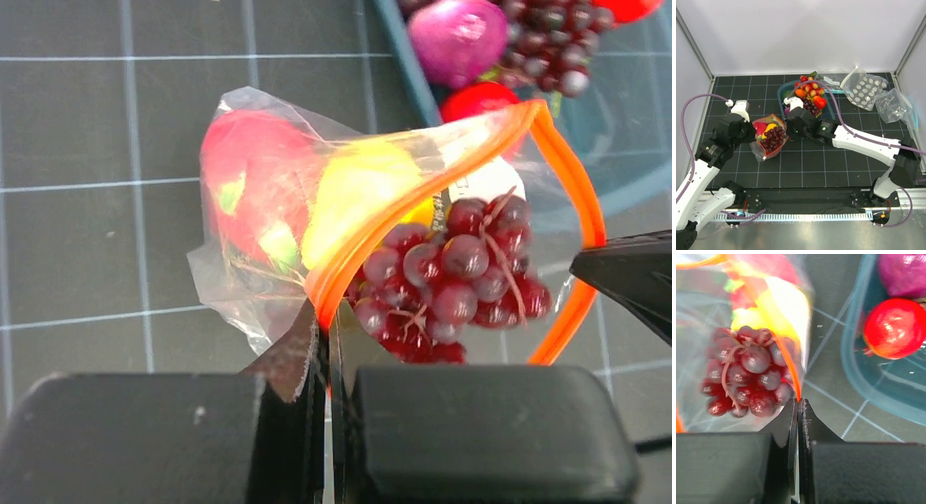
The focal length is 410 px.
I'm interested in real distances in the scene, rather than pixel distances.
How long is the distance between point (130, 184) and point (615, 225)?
0.464 meters

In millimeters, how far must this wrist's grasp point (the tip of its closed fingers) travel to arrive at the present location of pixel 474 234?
80

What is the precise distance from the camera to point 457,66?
0.314m

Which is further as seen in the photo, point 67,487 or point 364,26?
point 364,26

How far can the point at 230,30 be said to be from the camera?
1.193 ft

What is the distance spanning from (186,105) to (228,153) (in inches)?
4.42

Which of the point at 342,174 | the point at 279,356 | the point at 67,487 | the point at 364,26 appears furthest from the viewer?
the point at 364,26

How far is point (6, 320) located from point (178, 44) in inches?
10.48

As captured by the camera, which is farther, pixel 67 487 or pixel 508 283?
pixel 508 283

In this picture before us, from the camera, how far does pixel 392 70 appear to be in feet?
1.270

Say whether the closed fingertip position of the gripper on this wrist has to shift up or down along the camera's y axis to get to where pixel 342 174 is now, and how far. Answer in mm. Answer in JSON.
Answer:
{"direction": "up", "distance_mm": 64}

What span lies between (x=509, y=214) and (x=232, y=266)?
0.625 feet

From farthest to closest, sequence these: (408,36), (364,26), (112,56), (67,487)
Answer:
(364,26) → (112,56) → (408,36) → (67,487)

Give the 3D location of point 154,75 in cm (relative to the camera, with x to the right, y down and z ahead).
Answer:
(-15.6, -15.3, 35.0)

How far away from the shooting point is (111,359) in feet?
1.075

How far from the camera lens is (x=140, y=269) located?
0.336 m

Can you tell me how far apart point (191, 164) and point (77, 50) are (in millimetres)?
132

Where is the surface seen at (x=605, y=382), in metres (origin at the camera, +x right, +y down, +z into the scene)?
(0.264, 0.127, 0.402)

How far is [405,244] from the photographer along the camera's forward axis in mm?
196

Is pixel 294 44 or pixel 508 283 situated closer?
pixel 508 283

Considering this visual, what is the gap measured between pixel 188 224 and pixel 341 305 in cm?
24.5

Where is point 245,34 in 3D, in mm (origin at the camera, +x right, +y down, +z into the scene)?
(-82, -197, 365)

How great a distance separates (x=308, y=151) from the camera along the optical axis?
268 millimetres

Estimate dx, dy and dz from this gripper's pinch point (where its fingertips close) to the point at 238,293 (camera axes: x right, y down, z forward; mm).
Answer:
(-68, 10, 152)

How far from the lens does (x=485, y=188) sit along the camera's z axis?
0.616ft

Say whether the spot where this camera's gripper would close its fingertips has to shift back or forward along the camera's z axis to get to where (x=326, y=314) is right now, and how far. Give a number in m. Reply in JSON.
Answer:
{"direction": "back", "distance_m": 0.027}

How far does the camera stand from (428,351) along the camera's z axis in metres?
0.198
